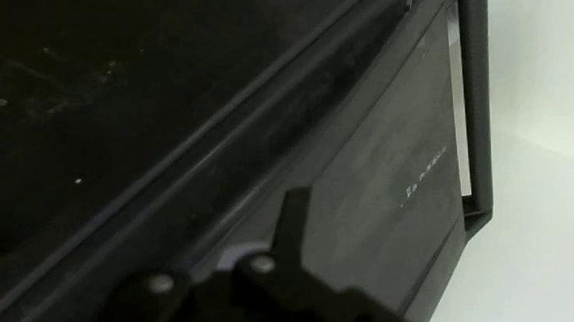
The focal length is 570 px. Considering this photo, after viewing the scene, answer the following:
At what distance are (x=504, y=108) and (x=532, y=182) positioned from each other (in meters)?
0.16

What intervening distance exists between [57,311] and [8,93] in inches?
11.00

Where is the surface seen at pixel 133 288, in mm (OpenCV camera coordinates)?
(-28, 23, 110)

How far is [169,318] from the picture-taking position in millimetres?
102

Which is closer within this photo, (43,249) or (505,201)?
(43,249)

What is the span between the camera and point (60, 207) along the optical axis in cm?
41.5

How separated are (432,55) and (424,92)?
36 mm

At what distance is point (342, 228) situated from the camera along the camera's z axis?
499 mm

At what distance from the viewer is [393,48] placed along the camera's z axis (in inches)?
17.78

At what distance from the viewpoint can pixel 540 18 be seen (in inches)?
35.36

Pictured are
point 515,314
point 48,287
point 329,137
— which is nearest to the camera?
point 48,287

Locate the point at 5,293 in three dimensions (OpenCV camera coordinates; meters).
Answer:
(-0.154, 0.073, 0.343)

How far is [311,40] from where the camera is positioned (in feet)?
1.43

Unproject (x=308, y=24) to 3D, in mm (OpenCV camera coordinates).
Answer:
(17, -107, 447)

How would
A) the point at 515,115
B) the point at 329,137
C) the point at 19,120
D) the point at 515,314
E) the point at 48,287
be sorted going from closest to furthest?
the point at 48,287, the point at 329,137, the point at 19,120, the point at 515,314, the point at 515,115

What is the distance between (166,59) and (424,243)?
37.9cm

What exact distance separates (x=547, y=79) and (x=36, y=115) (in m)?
0.82

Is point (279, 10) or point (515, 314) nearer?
point (279, 10)

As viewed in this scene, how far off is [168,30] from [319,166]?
218mm

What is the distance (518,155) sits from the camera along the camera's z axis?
106.4cm

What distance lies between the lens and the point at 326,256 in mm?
493

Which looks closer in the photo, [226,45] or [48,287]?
[48,287]

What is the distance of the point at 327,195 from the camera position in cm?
45.6
